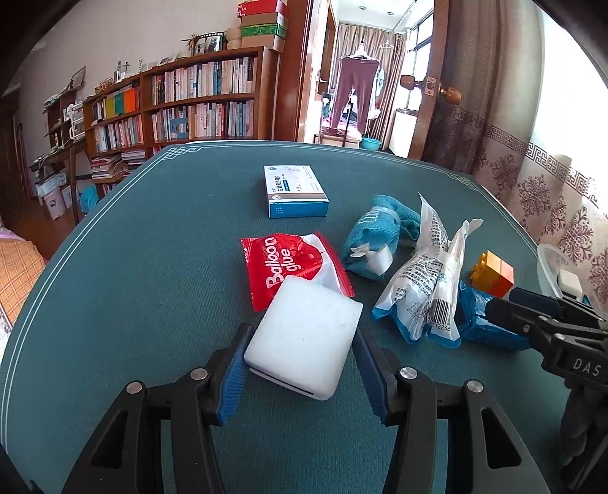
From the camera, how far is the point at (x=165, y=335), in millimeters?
136 millimeters
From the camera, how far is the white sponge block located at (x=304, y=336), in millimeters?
103 millimeters
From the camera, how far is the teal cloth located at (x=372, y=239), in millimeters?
173 millimeters
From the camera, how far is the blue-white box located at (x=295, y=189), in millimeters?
246 millimeters
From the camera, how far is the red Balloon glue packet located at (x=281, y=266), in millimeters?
159 millimeters
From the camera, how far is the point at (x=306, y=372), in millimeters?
93 millimeters
